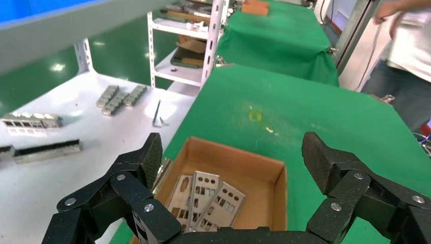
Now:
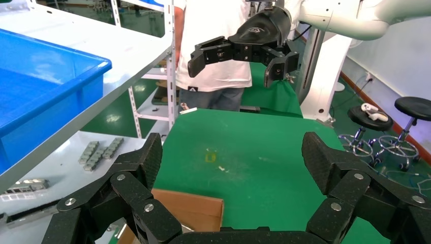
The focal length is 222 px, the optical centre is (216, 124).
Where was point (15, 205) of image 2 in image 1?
[23, 140]
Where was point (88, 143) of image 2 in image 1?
[107, 86]
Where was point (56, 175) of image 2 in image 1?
[70, 114]
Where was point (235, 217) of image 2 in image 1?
[292, 186]
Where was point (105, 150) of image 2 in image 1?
[127, 96]
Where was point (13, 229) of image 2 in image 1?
[21, 165]
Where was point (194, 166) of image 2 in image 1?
[237, 123]
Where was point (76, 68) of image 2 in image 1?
out of view
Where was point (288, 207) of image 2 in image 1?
hidden
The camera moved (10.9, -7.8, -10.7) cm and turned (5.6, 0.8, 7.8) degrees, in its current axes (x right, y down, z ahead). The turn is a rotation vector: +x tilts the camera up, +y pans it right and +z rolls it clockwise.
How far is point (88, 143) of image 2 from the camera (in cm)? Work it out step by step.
Match in image 1: (107, 86)
Lens distortion: small
Without the rotation = (107, 86) rotated by (-5.6, -0.8, -7.8) degrees = (101, 123)
Disparity in y = 123 - 143 = -20 px
Pixels from centre = 123 - 124 = -1 px
Depth = (focal length × move down - pixels from centre × move ahead) / disparity = (222 × (-7.8) - (-1) × (-10.7)) / (-20) = (-1731.6 - 10.7) / (-20) = -1742.3 / (-20) = 87.1 cm
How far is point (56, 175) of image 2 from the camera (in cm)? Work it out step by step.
Match in image 1: (70, 114)
Lens distortion: small
Without the rotation = (70, 114) rotated by (-5.6, -0.8, -7.8) degrees = (66, 156)
Disparity in y = 156 - 175 = -19 px
Pixels from centre = 156 - 124 = 32 px
Depth = (focal length × move down - pixels from centre × move ahead) / disparity = (222 × (-7.8) - 32 × (-10.7)) / (-19) = (-1731.6 - (-342.4)) / (-19) = -1389.2 / (-19) = 73.1 cm
